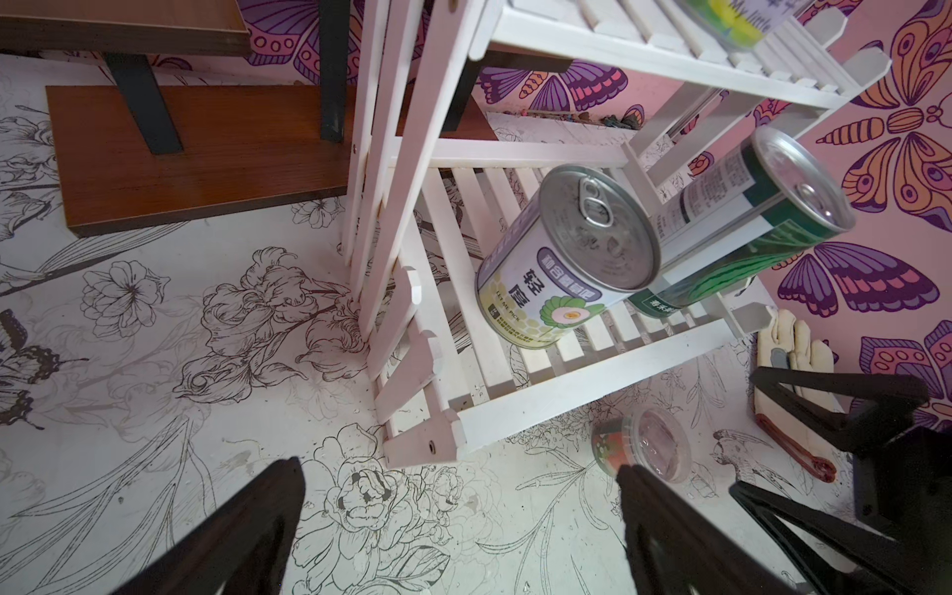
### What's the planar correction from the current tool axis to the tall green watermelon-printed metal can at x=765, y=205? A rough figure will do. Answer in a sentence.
The sideways and vertical offset from the gripper's axis to the tall green watermelon-printed metal can at x=765, y=205 is 17 centimeters right and 4 centimeters up.

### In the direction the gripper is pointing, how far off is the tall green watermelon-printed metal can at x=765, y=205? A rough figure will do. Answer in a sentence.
The tall green watermelon-printed metal can at x=765, y=205 lies ahead of the gripper tips, along the gripper axis, by 13 centimeters.

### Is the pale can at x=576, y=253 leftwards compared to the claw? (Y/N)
N

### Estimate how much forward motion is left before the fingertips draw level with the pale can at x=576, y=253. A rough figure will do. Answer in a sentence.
The axial distance from the jaws to the pale can at x=576, y=253 is 9 centimeters.

